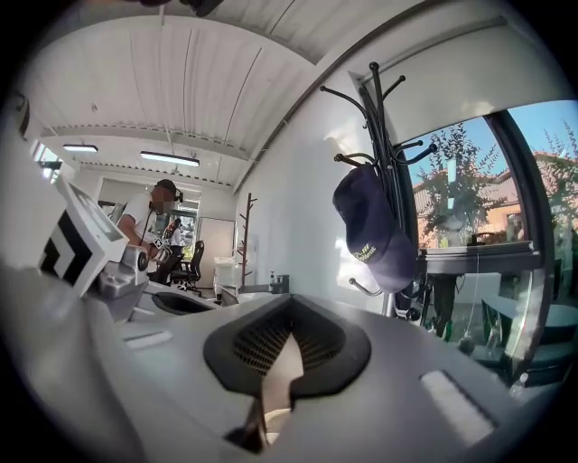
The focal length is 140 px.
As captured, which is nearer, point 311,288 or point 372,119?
point 372,119

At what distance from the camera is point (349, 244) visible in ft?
0.851

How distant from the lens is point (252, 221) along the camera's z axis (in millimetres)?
2038

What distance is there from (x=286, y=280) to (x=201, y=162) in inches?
122.38

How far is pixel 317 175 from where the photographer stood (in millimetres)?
904

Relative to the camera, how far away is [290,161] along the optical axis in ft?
4.210

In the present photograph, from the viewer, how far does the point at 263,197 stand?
177.8 centimetres

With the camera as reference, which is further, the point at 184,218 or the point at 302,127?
the point at 184,218

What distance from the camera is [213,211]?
3.420m

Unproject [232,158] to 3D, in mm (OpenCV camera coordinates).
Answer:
(-1075, -1310, 2244)

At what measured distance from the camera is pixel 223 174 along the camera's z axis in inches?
121.56

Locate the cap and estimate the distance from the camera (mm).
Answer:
[372, 227], 235 mm

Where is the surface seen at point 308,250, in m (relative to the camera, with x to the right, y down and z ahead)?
(0.116, 0.134, 0.877)

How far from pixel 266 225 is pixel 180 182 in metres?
3.357

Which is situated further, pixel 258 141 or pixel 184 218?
pixel 184 218

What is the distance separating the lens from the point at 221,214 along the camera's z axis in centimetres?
348.2

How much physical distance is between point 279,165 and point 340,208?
1.425m

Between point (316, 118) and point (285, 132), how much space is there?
625 mm
